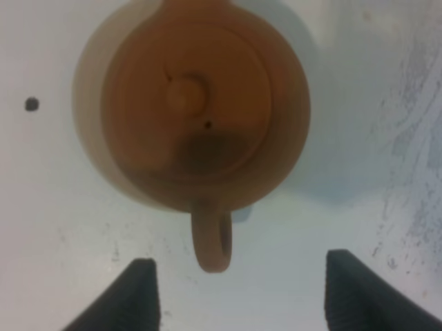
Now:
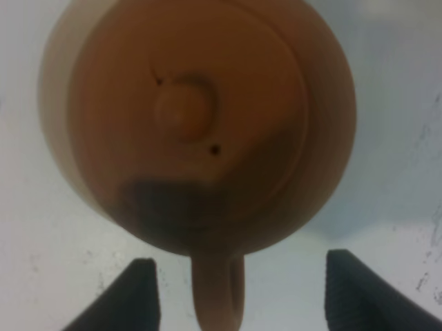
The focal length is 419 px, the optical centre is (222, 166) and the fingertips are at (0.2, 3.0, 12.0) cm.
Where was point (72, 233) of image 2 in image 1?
[94, 208]
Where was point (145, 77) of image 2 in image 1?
[160, 76]
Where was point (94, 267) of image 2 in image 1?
[111, 237]
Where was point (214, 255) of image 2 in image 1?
[208, 208]
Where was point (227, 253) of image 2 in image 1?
[218, 207]
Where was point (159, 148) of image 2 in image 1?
[169, 125]
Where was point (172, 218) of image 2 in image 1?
[177, 178]
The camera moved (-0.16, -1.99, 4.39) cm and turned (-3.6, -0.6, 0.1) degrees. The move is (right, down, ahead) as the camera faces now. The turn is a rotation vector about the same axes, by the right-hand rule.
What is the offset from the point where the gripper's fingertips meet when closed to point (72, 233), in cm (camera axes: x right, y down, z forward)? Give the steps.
In image 1: (94, 208)
Lens distortion: small
With the camera's turn undone = (94, 208) rotated by (3.6, 0.6, -0.1) degrees = (99, 182)
Shift in y = 182 − 233 = -51 px
Pixels from centre = 182 − 166 = 16 px
Depth = (focal length × move down − pixels from centre × move ahead) / shift = (419 × (-1.99) − 16 × 4.39) / (-51) = (-833.81 − 70.24) / (-51) = -904.05 / (-51) = 17.7 cm
Right of the camera = (x − centre x) × depth / focal length = (72 − 222) × 17.7 / 419 = -6.3 cm
Down from the camera = (y − centre y) × depth / focal length = (233 − 166) × 17.7 / 419 = 2.8 cm
Offset = (right, down, depth) − fingertips = (-6.3, 2.8, 17.7) − (0.2, 3.0, 12.0) = (-6.5, -0.2, 5.7) cm
Between the fingers? no
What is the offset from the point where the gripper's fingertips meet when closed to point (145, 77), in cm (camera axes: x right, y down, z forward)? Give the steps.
In image 1: (160, 76)
Lens distortion: small
With the camera's turn undone = (160, 76) rotated by (3.6, 0.6, -0.1) degrees = (163, 48)
Shift in y = 48 − 77 = -29 px
Pixels from centre = 48 − 166 = -118 px
Depth = (focal length × move down − pixels from centre × move ahead) / shift = (419 × (-1.99) − (-118) × 4.39) / (-29) = (-833.81 − (-518.02)) / (-29) = -315.79 / (-29) = 10.9 cm
Right of the camera = (x − centre x) × depth / focal length = (145 − 222) × 10.9 / 419 = -2.0 cm
Down from the camera = (y − centre y) × depth / focal length = (77 − 166) × 10.9 / 419 = -2.3 cm
Offset = (right, down, depth) − fingertips = (-2.0, -2.3, 10.9) − (0.2, 3.0, 12.0) = (-2.2, -5.3, -1.1) cm
Between the fingers? no
